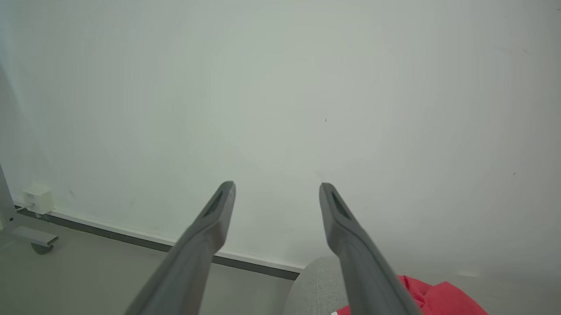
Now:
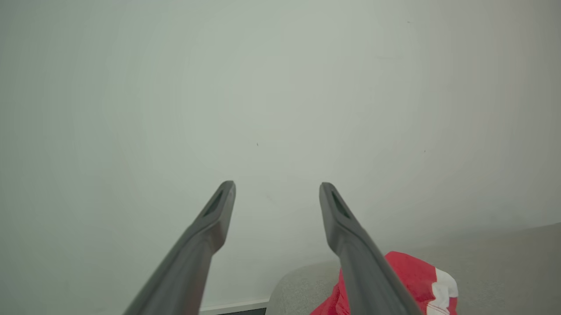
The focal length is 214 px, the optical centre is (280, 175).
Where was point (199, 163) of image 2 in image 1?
[263, 128]
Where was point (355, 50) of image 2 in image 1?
[477, 35]
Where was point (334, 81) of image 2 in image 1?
[437, 69]
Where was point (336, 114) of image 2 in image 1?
[426, 108]
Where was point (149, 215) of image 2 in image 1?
[209, 164]
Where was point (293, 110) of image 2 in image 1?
[377, 92]
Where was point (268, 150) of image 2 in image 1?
[335, 130]
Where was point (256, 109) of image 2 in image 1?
[335, 83]
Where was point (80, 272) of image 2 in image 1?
[144, 196]
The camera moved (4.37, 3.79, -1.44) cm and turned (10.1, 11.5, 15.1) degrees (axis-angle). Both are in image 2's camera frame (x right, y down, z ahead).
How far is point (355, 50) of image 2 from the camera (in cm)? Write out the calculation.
In image 1: (477, 35)
Lens distortion: too large to triangulate
Depth by eye ≈ 60.6 cm
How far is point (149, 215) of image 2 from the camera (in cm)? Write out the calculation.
In image 1: (209, 164)
Lens distortion: small
Corrected for the turn = (209, 164) rotated by (-10.1, -11.5, -15.1) degrees = (161, 229)
Parallax in y = 229 − 215 = 14 px
Pixels from centre = 229 − 175 = 54 px
Depth = (focal length × move down − pixels from centre × move ahead) ÷ parallax = (214 × 3.79 − 54 × (-1.44)) ÷ 14 = (811.06 − (-77.76)) ÷ 14 = 888.82 ÷ 14 = 63.5 cm
